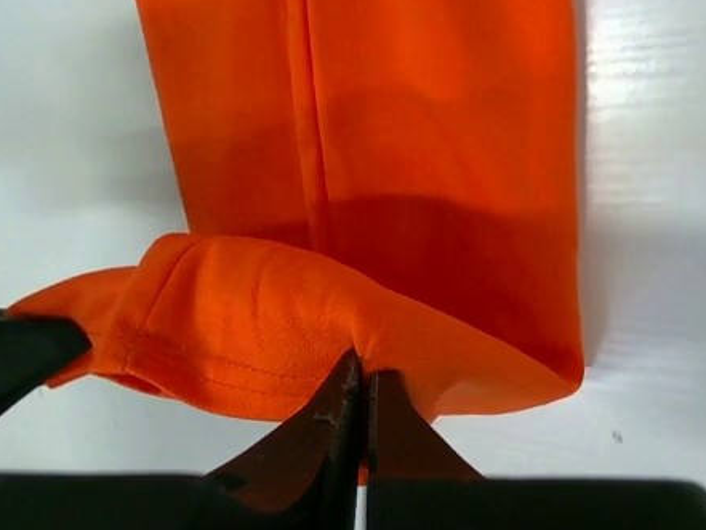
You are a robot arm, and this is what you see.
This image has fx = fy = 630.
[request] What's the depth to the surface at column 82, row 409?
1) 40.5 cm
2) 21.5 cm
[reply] 1) 40.5 cm
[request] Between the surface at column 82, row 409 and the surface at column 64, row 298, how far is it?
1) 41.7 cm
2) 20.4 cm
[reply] 2) 20.4 cm
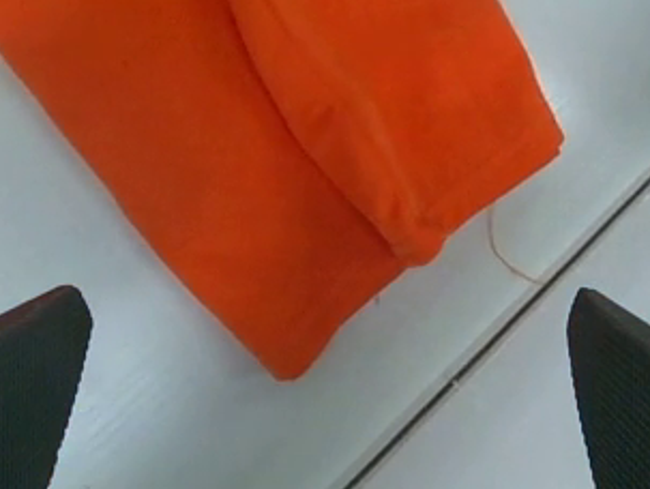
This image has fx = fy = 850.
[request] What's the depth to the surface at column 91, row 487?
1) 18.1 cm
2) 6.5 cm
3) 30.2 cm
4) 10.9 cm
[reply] 3) 30.2 cm
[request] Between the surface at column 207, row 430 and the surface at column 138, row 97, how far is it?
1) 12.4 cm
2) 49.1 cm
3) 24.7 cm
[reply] 1) 12.4 cm
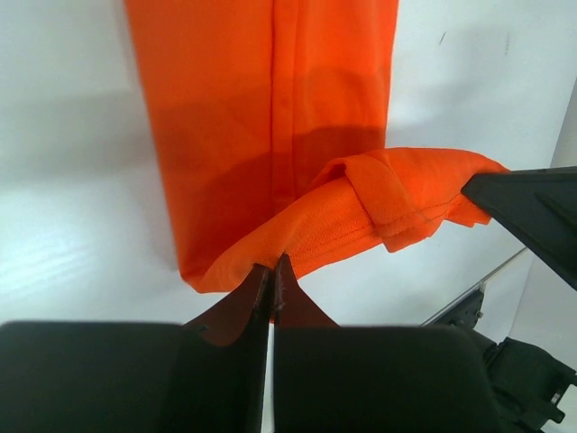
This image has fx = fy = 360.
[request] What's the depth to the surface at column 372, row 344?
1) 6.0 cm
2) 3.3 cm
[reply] 2) 3.3 cm
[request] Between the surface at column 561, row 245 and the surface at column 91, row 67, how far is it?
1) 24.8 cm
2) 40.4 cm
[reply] 1) 24.8 cm
